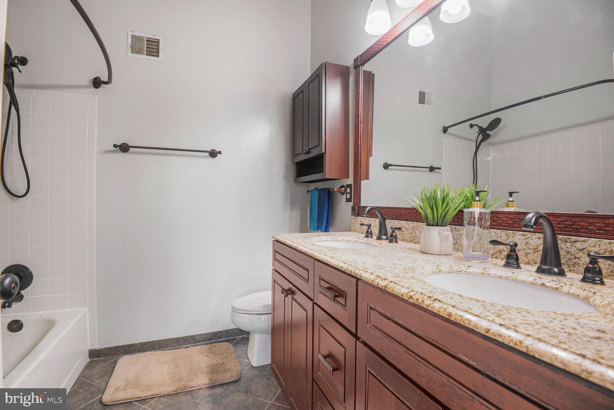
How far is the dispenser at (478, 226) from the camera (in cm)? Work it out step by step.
Opposite edges: (477, 190), (476, 261)
True span ≈ 22.9 cm
Apparent span = √((477 - 476)² + (261 - 190)²) = 71 px
Focal length ≈ 270 px
Distance = focal length · true span / apparent span = 270 · 22.9 / 71 = 87.1 cm
